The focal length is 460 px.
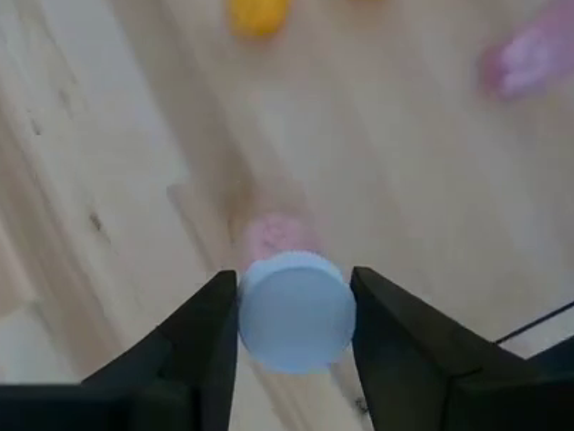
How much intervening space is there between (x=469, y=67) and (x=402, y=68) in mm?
25

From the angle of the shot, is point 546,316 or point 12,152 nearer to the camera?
point 546,316

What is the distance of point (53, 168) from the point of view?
0.974ft

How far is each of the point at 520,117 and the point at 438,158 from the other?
3.5cm

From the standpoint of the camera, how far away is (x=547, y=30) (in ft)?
0.492

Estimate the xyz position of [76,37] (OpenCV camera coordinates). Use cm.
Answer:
(-14.3, -12.0, 29.8)

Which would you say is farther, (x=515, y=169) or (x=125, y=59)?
(x=125, y=59)

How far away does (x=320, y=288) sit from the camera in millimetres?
98

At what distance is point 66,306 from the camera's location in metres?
0.299

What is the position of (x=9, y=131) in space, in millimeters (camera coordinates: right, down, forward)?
(-187, -57, 293)

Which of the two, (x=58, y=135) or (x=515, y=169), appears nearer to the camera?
(x=515, y=169)

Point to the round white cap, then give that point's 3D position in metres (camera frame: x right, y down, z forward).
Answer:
(296, 313), at (0.002, 0.021, 0.098)

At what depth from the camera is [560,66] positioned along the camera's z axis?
0.151m

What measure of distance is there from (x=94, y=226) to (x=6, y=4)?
6.37 inches

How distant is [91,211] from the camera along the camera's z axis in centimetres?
30.0

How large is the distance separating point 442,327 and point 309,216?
9.5cm

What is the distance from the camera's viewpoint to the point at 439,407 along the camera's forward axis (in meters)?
0.067

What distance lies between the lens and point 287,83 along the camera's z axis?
167 mm
